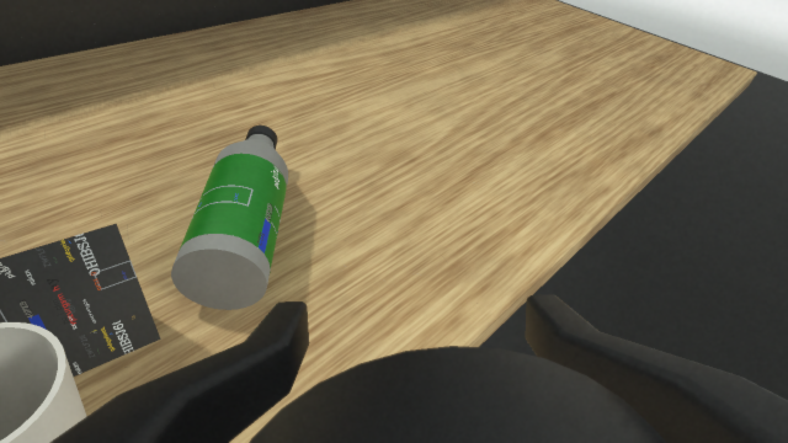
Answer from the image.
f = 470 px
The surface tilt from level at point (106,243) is 74°.
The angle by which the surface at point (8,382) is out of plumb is 7°.
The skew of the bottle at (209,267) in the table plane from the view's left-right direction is 87°.
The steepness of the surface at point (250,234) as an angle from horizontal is 37°.
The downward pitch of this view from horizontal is 41°.
